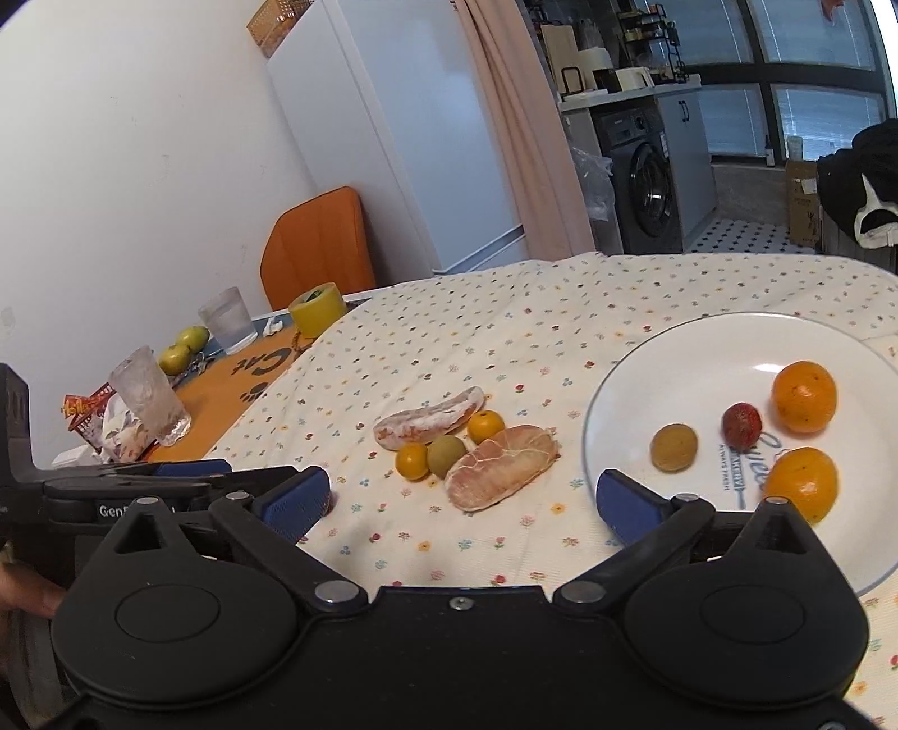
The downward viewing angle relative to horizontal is 31 deg.
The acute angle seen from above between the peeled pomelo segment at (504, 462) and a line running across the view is 28 deg.
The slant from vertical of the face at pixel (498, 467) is 62 deg.
